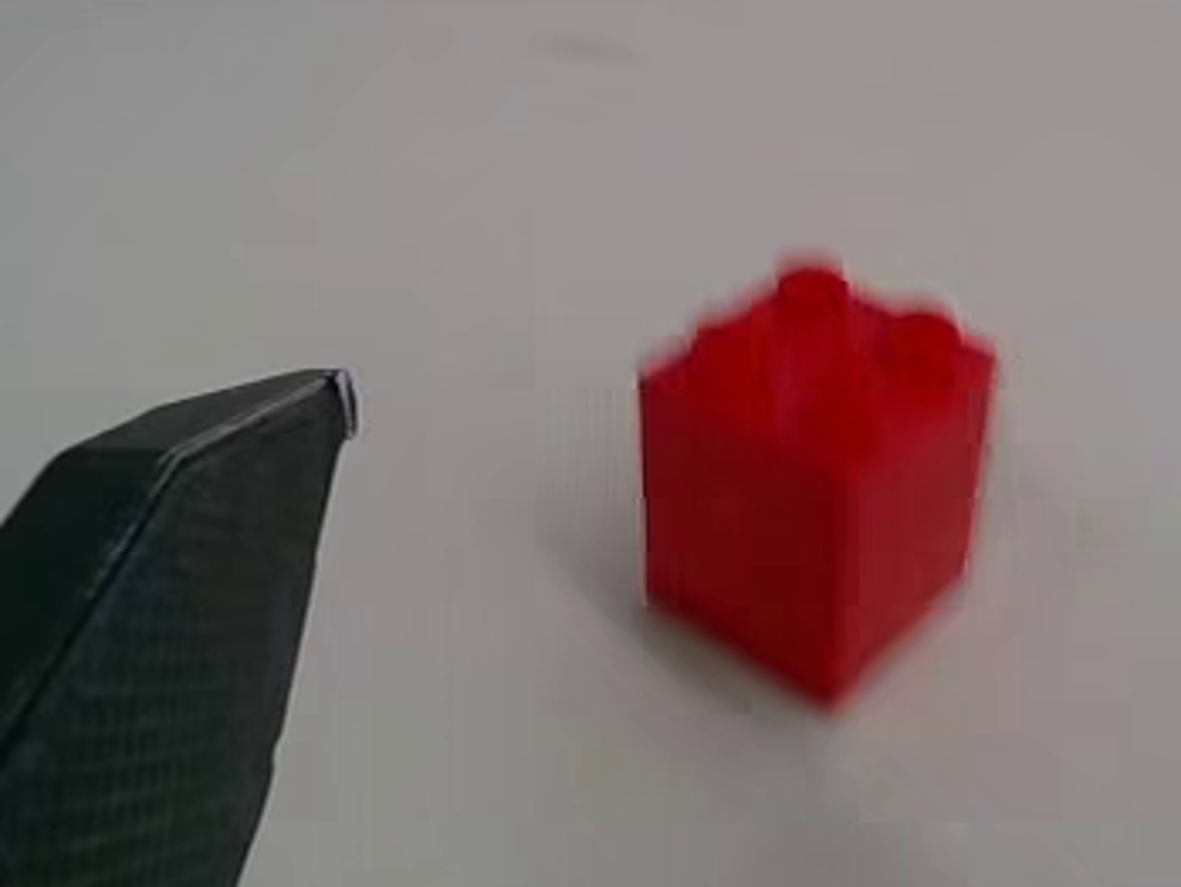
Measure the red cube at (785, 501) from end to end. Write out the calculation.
Physical size: about 5.0 cm
Edge pixels: (704, 632), (910, 301)
Apparent size = sqrt((910 - 704)^2 + (632 - 301)^2) = 390 px
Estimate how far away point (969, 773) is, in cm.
15.4
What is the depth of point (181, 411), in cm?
8.4
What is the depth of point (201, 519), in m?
0.075
